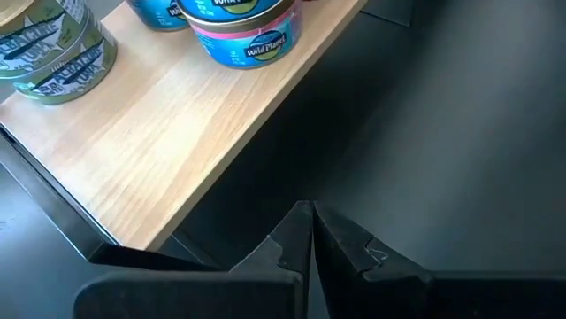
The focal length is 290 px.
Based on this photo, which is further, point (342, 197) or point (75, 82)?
point (342, 197)

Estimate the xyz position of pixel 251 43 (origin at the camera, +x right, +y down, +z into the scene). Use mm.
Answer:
(-22, -77, 187)

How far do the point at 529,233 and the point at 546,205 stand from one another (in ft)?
0.119

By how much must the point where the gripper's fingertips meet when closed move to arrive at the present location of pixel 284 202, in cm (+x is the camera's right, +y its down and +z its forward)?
(-1.1, 2.6, 20.9)

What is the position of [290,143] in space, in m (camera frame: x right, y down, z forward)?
(0.006, -0.022, 0.347)

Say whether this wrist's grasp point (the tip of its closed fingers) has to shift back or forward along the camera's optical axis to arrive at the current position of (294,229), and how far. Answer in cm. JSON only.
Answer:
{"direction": "back", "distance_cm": 3.1}

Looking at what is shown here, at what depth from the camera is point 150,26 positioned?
9.55 inches

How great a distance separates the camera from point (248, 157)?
348mm

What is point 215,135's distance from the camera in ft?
0.632

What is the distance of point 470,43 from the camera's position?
368mm

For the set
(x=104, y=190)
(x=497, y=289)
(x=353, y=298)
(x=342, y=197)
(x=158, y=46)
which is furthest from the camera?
(x=342, y=197)

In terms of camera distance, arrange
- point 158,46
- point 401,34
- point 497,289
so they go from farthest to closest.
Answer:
1. point 401,34
2. point 158,46
3. point 497,289

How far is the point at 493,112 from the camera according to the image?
1.065 ft

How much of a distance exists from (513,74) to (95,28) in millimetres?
433

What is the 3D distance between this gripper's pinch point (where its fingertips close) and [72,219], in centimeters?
12.7

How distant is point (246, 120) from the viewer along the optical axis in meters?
0.194

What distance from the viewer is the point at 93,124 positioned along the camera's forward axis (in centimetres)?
20.9

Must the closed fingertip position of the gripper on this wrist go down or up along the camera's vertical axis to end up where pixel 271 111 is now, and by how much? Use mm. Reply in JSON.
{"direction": "up", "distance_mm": 55}

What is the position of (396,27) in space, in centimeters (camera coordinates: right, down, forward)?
(15.5, -18.7, 39.7)

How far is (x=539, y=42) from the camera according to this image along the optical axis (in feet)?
1.159

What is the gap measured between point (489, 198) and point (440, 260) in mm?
83

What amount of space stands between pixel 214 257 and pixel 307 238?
0.851 ft

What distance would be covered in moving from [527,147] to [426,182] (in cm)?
11.5

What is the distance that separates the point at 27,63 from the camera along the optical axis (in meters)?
0.185

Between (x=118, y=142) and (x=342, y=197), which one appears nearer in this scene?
(x=118, y=142)

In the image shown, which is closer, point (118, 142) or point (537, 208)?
point (118, 142)
